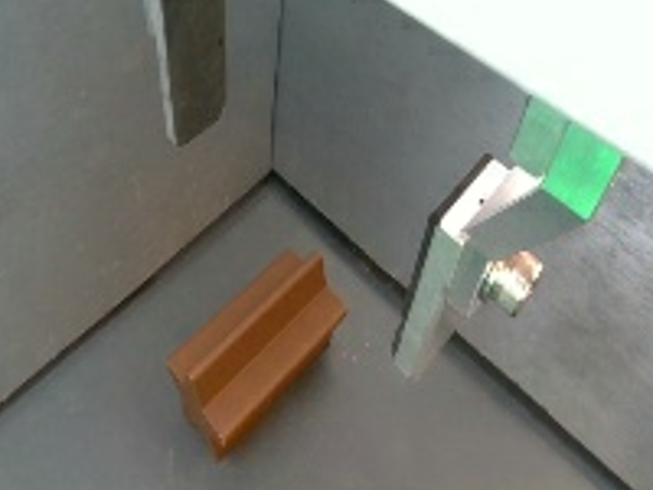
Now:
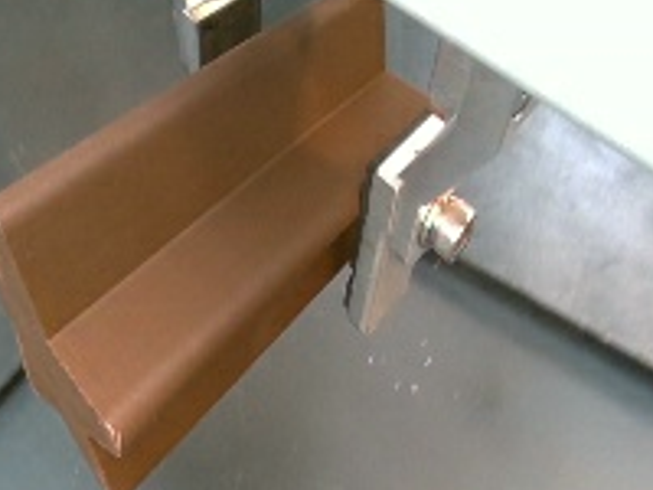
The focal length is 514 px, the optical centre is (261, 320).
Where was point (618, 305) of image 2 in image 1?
[492, 333]
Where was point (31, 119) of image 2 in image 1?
[146, 156]
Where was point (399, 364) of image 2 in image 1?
[348, 342]
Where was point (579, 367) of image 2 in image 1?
[466, 369]
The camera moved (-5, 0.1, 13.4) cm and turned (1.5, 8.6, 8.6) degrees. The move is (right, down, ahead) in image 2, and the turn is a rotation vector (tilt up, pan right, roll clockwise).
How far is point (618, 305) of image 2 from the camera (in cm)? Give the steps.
In image 1: (492, 333)
Lens distortion: small
Corrected for the turn = (492, 333) rotated by (-1.5, -8.6, -8.6) degrees = (405, 318)
Disparity in x = 405 - 618 = -213 px
Pixels from centre = 405 - 261 = 144 px
Depth = (focal length * move right - pixels from centre * move ahead) / disparity = (514 * (-5) - 144 * 13.4) / (-213) = (-2570 - 1929.6) / (-213) = -4499.6 / (-213) = 21.1 cm
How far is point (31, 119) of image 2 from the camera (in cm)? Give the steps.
In image 1: (146, 156)
Lens distortion: small, but non-square pixels can throw off triangulation
Depth: about 20.4 cm
